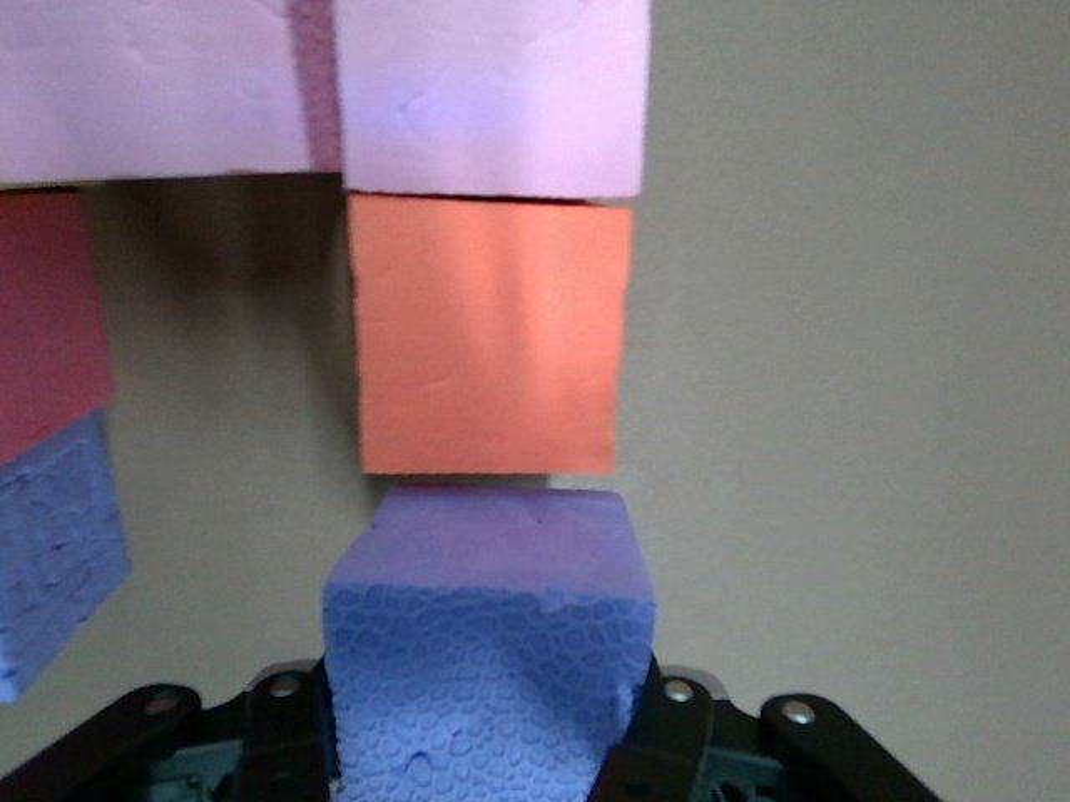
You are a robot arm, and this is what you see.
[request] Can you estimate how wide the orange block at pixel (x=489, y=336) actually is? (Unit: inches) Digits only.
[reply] 2
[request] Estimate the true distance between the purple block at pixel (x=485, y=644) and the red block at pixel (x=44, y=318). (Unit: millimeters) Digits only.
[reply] 141
